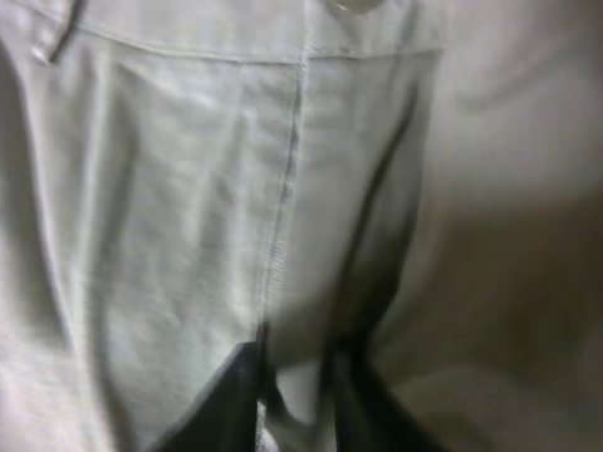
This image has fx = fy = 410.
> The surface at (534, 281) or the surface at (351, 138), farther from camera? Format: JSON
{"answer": "surface at (351, 138)"}
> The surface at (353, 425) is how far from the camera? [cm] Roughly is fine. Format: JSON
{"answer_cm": 6}
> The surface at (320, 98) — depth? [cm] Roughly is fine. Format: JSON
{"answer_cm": 12}
